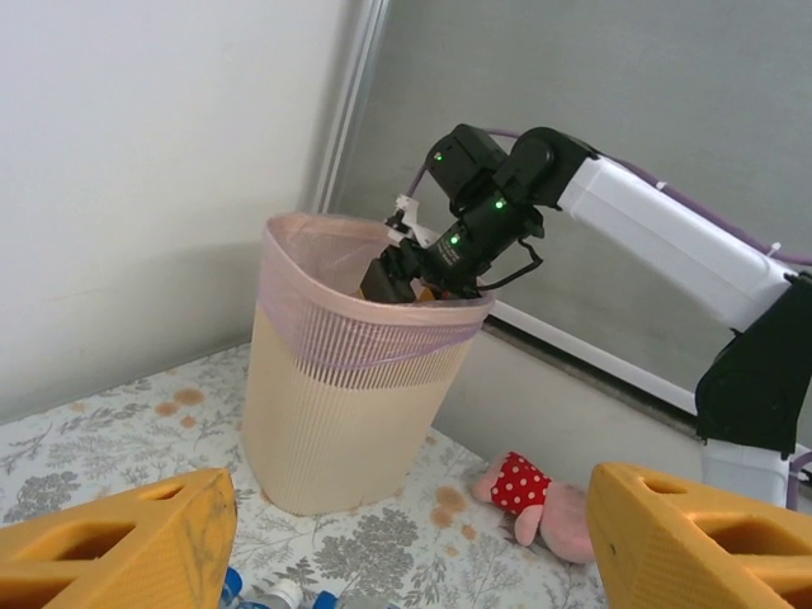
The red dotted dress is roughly 6.5cm across.
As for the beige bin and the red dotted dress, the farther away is the red dotted dress.
